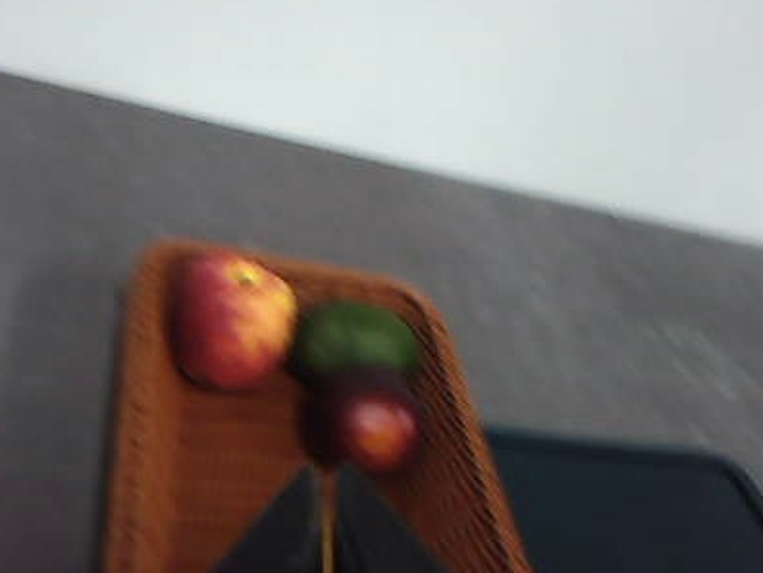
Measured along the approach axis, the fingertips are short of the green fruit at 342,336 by 0.365 metres.
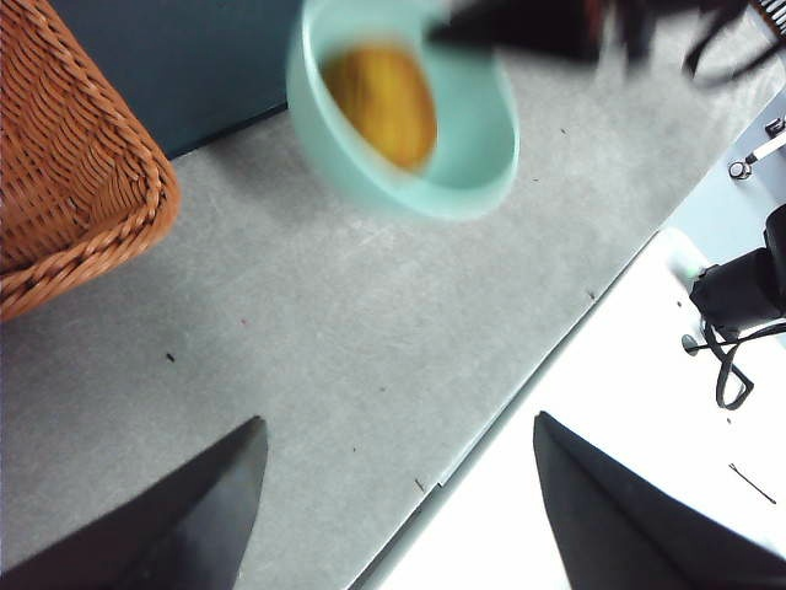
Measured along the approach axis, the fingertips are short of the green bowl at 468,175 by 0.231 metres.
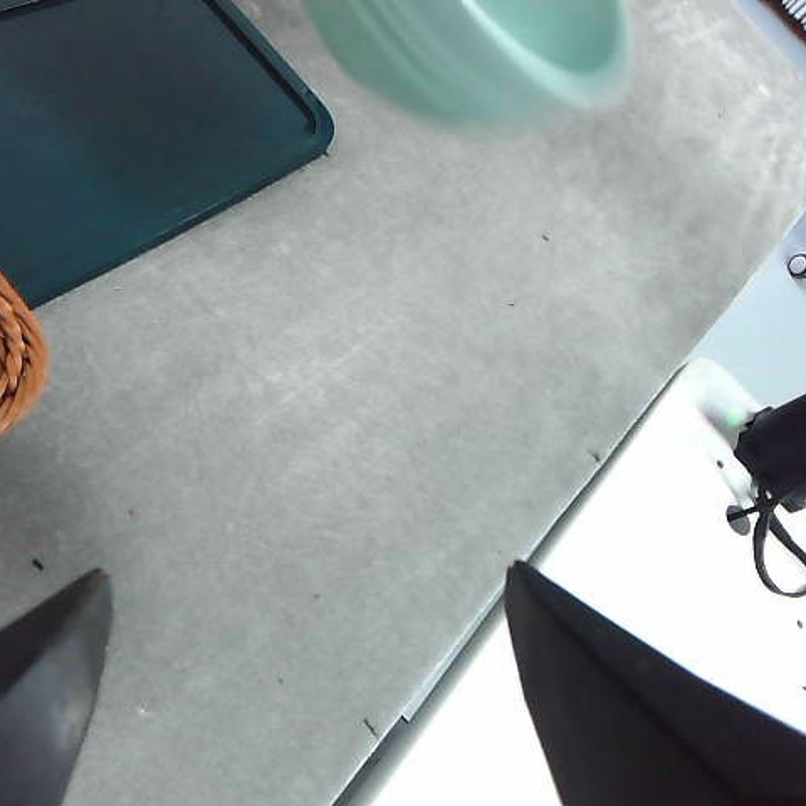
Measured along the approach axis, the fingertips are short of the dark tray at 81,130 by 0.323 metres.
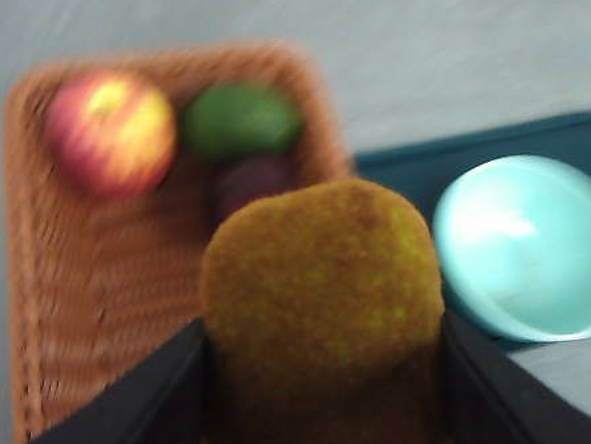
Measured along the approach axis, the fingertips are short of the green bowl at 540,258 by 0.282 metres.
